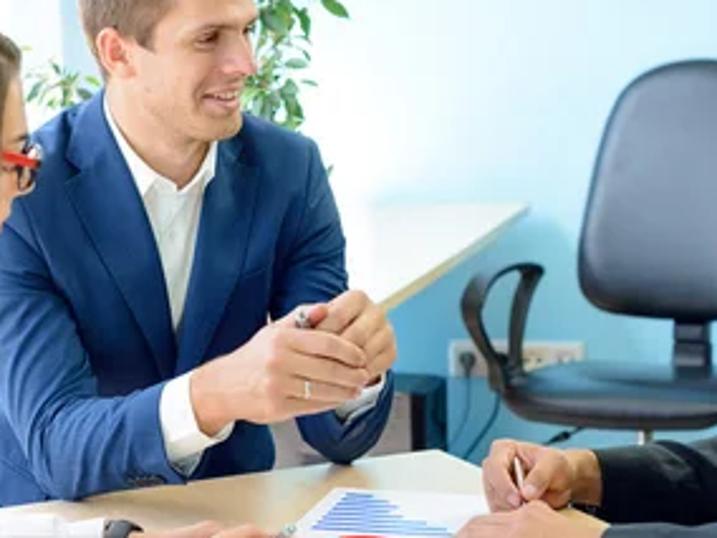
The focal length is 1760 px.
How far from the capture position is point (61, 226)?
7.41 ft

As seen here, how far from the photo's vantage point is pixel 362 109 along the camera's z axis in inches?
180

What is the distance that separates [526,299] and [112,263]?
1918 millimetres

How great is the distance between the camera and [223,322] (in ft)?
7.65

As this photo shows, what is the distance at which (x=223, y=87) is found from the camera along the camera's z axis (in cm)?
236

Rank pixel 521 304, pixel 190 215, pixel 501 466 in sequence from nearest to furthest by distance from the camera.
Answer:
pixel 501 466 → pixel 190 215 → pixel 521 304

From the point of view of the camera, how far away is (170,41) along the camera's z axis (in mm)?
2364

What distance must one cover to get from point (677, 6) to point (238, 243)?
228 cm

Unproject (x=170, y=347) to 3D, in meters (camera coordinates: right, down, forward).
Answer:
(-0.25, 0.10, 2.30)

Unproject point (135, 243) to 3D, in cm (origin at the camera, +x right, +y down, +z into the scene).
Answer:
(-29, -3, 227)

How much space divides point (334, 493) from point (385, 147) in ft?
8.32

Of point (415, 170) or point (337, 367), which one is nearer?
point (337, 367)

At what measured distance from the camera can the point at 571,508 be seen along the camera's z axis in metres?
2.05

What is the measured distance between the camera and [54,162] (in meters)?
2.31

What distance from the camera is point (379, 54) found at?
454 centimetres

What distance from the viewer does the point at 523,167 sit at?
448 centimetres

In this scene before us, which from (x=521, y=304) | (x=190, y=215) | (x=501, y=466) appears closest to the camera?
(x=501, y=466)

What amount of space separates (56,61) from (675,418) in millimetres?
1675

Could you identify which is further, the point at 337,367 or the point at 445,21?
the point at 445,21

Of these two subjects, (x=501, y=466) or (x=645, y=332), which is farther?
(x=645, y=332)

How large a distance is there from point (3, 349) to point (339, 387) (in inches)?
17.6

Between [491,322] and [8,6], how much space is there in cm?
145

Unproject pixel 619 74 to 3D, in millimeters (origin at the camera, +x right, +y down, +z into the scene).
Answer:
(646, -481, 4380)
